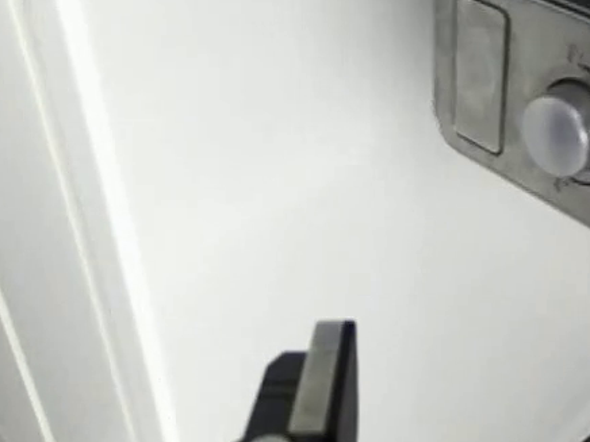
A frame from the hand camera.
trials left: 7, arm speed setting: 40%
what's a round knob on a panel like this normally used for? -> It's normally turned to change a setting or pick a mode.
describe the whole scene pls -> Most of the view is a smooth, bright white surface, with pale parallel edges running down the left side. Part of a metallic grey panel with a knob and a rectangular section shows at the upper right. A dark gripper part with a lighter grey strip pokes in from the bottom.
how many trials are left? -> There are 7 trials left.
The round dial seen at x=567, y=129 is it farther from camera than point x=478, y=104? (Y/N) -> N
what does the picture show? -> A close, tilted view of a plain white surface with part of a grey control panel at the upper right and a dark gripper part at the bottom.
